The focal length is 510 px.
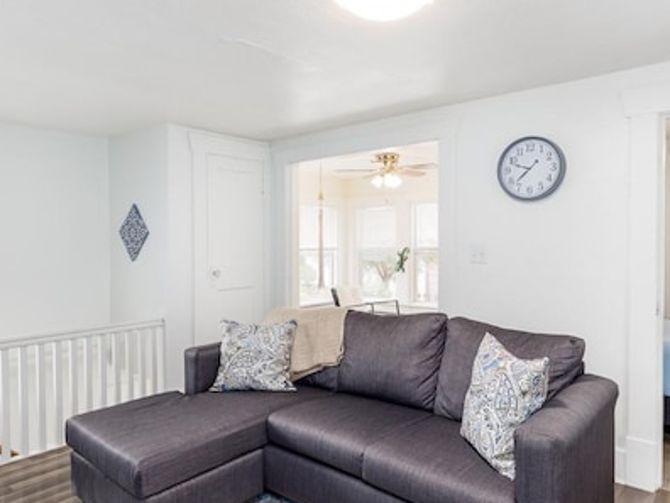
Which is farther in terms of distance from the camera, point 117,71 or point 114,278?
point 114,278

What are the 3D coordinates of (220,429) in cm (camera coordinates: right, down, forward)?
(-54, 83, 241)

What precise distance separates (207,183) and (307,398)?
225 centimetres

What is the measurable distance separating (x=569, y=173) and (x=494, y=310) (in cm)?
99

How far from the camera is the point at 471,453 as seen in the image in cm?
209

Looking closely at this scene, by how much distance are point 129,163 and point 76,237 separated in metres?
0.80

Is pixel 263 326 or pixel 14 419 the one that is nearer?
pixel 263 326

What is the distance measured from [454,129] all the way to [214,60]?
1743 mm

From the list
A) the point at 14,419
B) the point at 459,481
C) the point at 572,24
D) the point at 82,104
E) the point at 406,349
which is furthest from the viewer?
the point at 14,419

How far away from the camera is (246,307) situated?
4689mm

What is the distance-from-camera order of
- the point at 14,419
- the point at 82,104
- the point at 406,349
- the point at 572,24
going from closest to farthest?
1. the point at 572,24
2. the point at 406,349
3. the point at 82,104
4. the point at 14,419

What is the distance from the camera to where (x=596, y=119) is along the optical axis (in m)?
3.02

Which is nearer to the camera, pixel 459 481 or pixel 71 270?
pixel 459 481

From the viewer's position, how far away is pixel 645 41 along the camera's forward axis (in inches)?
97.8

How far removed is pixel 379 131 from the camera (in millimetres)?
4020

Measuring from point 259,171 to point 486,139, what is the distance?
2167mm

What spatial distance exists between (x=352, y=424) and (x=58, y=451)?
6.97ft

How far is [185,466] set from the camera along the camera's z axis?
7.25 feet

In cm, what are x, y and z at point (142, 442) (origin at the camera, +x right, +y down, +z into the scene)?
(-83, 83, 221)

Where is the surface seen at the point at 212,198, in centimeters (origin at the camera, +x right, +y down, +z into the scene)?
(-106, -45, 439)

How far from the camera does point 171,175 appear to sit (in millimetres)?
4083

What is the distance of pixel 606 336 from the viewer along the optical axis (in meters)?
3.02

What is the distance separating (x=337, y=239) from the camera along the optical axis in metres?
7.51
